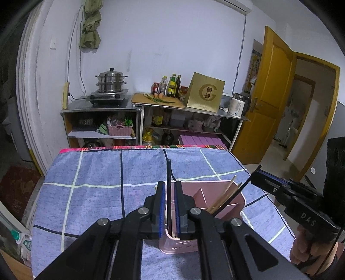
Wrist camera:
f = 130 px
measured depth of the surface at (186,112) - 59 inches
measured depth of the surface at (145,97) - 44 inches
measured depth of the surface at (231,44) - 43 inches
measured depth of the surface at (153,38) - 39 inches
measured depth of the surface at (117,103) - 38 inches
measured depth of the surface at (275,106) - 50 inches
